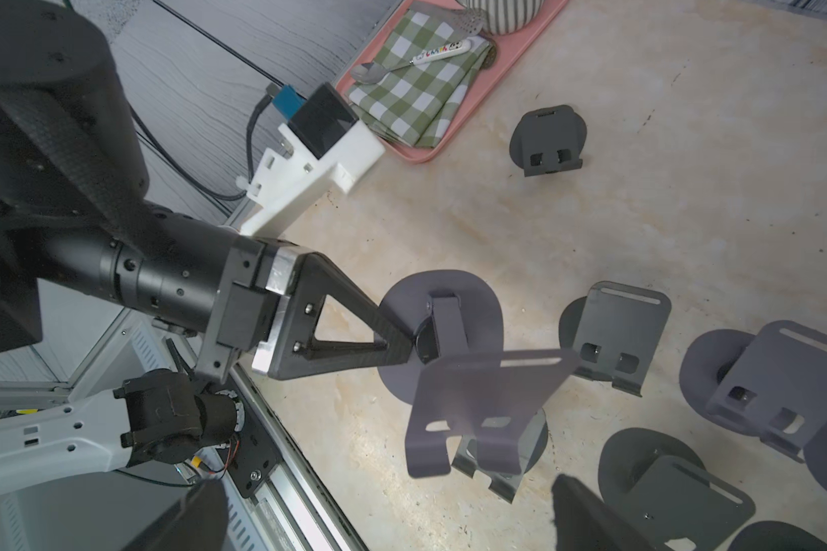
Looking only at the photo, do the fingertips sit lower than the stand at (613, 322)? Yes.
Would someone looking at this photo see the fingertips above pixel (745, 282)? No.
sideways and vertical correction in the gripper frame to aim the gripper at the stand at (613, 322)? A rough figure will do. 19cm right, then 6cm down.
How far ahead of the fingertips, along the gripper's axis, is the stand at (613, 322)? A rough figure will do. About 19cm.
